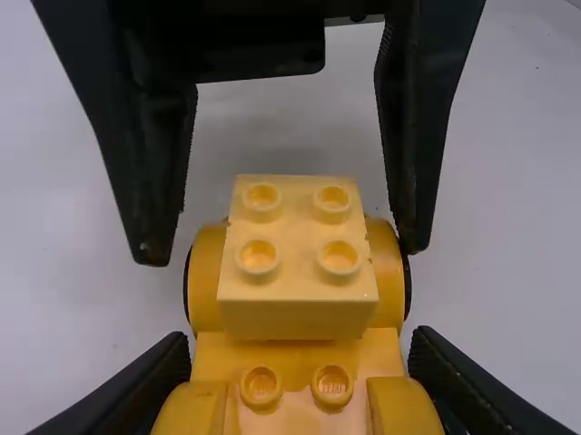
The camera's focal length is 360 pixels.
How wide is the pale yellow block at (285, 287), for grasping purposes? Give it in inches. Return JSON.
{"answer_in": 1.3}
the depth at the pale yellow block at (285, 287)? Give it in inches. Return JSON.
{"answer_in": 2.8}
